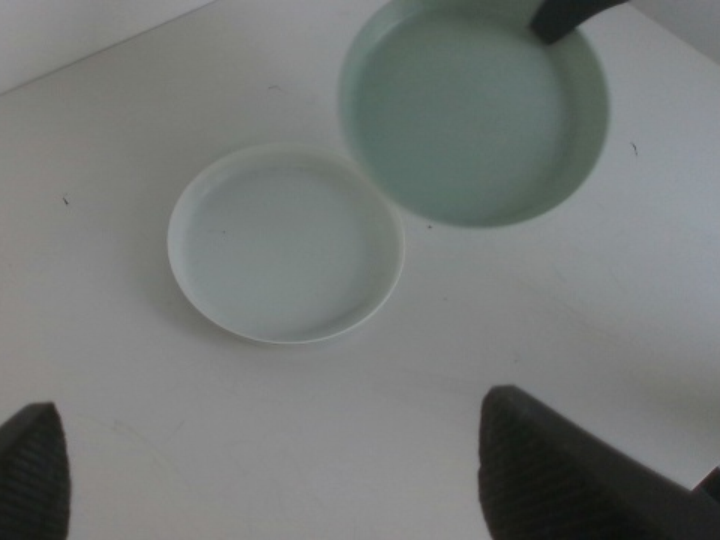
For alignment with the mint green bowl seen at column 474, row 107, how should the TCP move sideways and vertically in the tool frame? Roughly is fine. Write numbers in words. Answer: right: fifteen centimetres and up: zero centimetres
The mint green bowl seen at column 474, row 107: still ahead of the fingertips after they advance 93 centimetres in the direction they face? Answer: no
